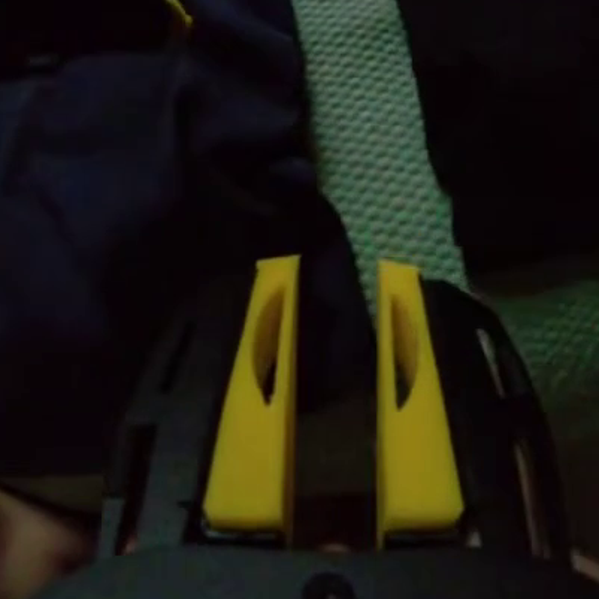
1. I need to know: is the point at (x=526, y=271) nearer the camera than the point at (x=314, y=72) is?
yes
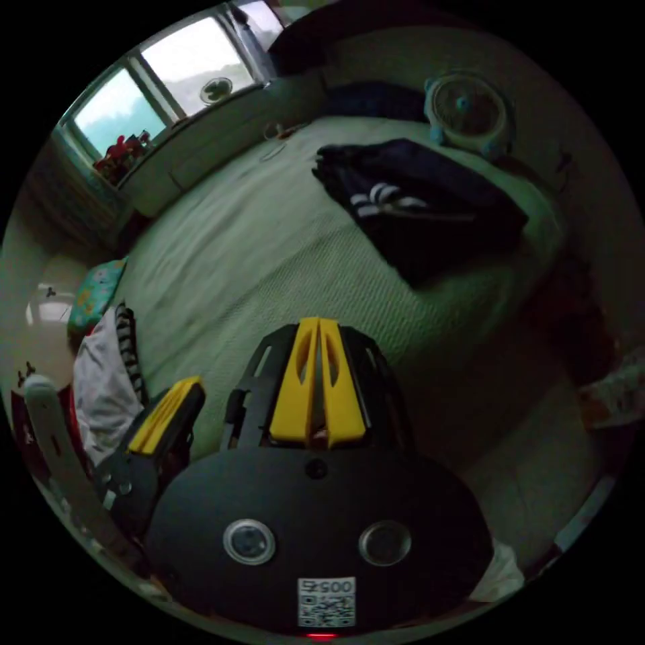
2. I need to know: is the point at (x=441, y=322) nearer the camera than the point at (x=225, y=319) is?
yes
